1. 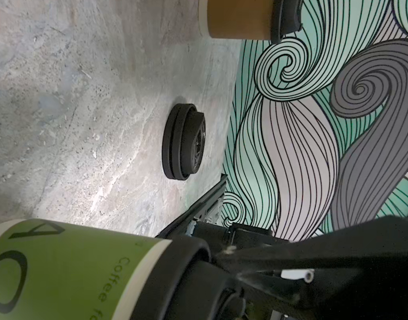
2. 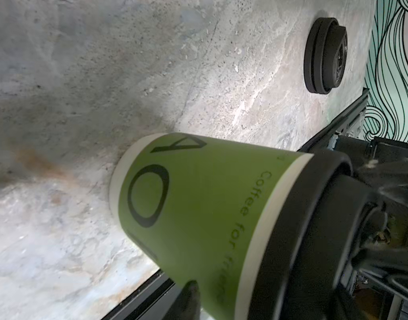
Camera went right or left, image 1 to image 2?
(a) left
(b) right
a
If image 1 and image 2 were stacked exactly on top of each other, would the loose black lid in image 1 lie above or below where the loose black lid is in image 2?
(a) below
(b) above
a
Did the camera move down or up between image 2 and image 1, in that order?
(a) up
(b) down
a
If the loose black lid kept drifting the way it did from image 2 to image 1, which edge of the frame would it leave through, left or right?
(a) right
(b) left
b
